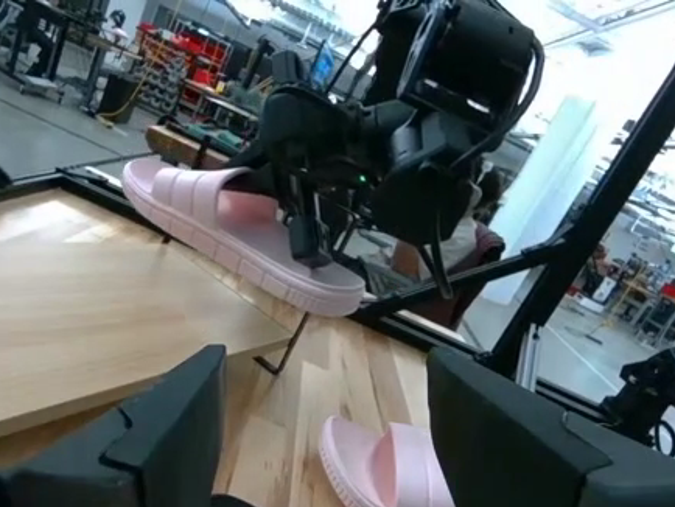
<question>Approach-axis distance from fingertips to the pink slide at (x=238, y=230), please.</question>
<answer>About 12 inches</answer>
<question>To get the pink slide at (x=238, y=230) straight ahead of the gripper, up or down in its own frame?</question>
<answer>Down</answer>
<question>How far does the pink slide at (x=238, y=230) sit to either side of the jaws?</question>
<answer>2 inches to the left</answer>
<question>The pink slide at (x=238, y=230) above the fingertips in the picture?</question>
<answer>Yes</answer>
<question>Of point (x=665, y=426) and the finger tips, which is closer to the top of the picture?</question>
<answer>The finger tips</answer>
